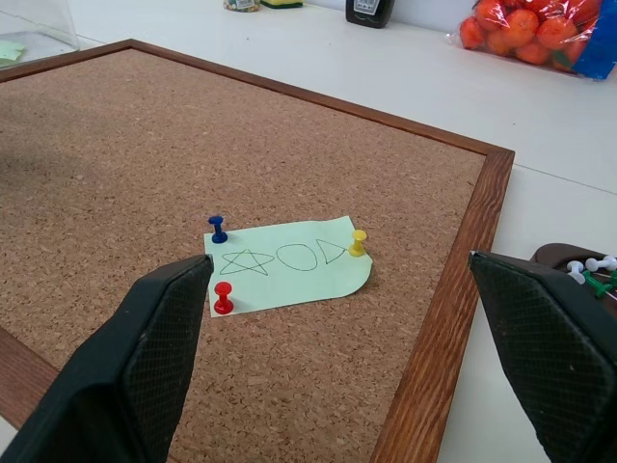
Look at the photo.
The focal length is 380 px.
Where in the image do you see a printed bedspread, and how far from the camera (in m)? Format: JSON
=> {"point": null, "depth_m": null}
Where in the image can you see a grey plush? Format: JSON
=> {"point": null}
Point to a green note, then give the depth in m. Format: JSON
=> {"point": [290, 267], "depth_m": 0.173}
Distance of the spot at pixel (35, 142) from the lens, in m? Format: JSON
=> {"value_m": 0.235}
